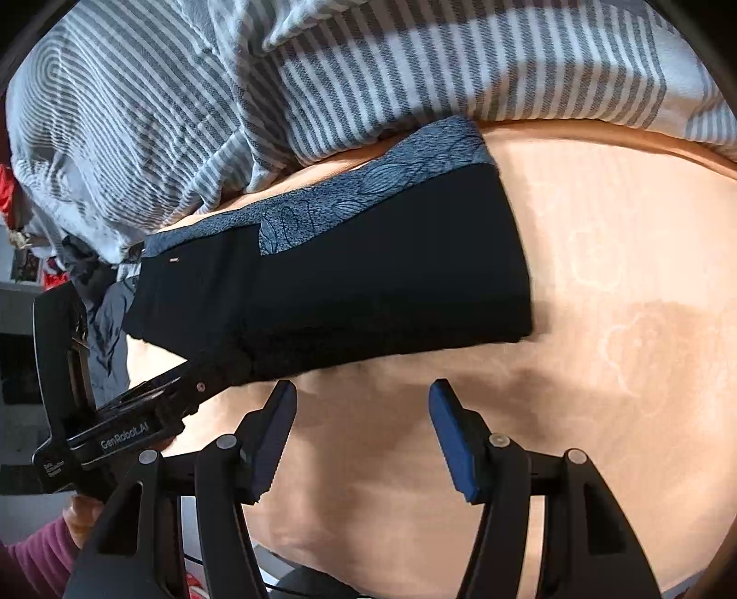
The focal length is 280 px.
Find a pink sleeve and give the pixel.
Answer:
(28, 553)

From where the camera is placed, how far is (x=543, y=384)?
158 millimetres

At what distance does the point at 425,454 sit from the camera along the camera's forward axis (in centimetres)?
19.2

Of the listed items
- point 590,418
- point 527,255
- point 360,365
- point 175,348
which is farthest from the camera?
point 175,348

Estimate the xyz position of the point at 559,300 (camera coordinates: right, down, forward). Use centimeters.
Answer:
(13.5, -0.9, 16.1)

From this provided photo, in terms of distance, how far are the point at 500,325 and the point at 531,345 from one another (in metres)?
0.035

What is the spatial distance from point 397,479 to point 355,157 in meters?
0.293

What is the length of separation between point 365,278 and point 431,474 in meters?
0.157

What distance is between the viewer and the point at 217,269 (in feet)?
1.021

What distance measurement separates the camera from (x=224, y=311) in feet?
0.965

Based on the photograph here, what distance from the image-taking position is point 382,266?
19.3 cm

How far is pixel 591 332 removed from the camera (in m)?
0.145

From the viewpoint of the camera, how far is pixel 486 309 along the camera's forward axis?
6.23 inches

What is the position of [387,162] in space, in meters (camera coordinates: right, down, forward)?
(0.018, -0.107, 0.181)

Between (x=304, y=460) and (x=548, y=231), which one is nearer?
(x=548, y=231)

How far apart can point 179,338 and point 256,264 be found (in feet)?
0.566

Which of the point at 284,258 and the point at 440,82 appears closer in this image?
the point at 440,82

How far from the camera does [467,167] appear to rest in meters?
0.155
